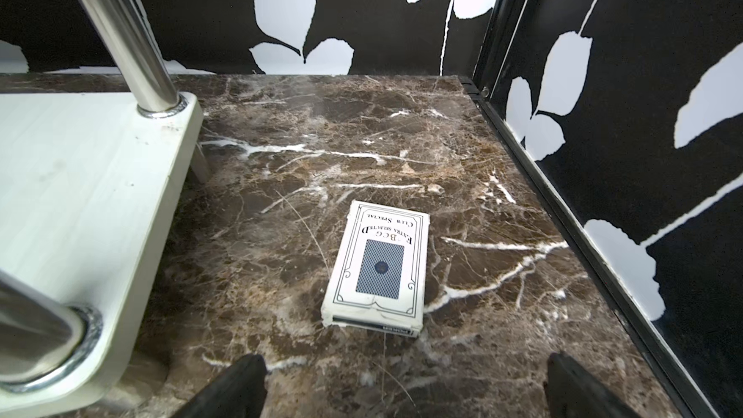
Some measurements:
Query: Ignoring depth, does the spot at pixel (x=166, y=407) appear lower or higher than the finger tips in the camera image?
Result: lower
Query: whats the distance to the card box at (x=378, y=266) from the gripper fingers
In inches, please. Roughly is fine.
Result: 4
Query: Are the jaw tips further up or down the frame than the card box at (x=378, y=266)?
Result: down
